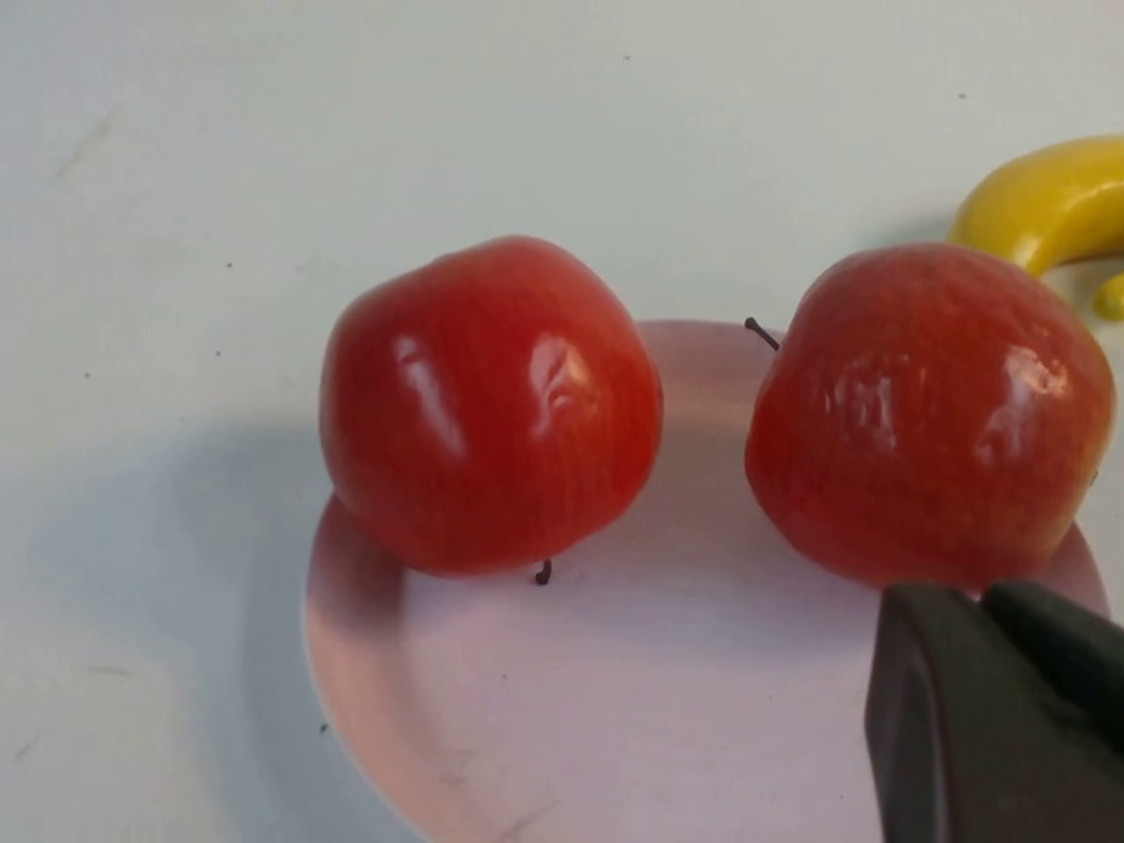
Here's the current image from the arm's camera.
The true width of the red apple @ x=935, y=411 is 6.3 cm.
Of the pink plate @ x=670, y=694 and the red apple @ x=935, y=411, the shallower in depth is the red apple.
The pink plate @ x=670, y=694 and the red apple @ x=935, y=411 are 9.2 cm apart.
